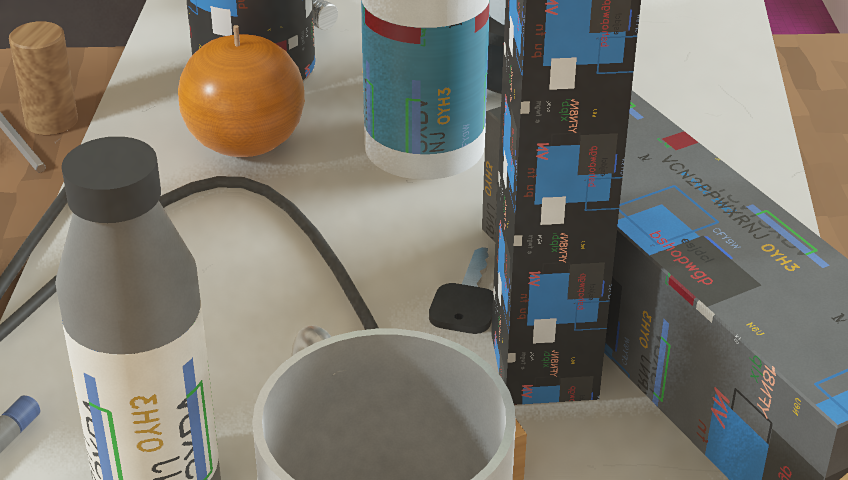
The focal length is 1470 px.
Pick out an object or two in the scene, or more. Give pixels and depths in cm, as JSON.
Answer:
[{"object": "key", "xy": [465, 300], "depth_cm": 64.4}, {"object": "cylinder", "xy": [43, 77], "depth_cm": 73.5}]

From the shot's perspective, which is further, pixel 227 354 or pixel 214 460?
pixel 227 354

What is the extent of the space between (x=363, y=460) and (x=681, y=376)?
0.432ft

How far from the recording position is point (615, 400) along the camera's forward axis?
599 millimetres

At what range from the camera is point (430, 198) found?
71.0 centimetres

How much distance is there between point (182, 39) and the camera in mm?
831

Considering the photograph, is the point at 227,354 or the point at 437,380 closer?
the point at 437,380

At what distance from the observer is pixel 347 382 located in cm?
50.4

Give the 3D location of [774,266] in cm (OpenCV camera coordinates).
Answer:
(13.4, 1.0, 56.2)

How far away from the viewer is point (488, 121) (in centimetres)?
65.1

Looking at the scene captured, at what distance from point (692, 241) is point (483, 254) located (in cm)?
12.4

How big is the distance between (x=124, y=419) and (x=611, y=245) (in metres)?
0.188

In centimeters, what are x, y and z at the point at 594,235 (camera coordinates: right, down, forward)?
(6.3, -0.2, 54.7)

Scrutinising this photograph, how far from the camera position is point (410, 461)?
1.738ft

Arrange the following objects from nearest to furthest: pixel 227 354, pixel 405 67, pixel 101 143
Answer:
pixel 101 143
pixel 227 354
pixel 405 67

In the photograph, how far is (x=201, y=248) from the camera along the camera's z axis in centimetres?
67.8

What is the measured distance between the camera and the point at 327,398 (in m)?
0.504

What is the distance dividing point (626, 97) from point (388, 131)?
22.0cm
